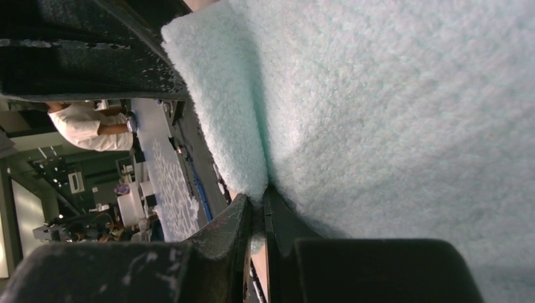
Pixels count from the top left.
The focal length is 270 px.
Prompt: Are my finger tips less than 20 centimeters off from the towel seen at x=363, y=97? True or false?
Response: True

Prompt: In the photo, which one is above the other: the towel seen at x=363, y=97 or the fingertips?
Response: The towel seen at x=363, y=97

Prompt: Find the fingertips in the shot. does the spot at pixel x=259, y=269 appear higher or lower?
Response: Lower

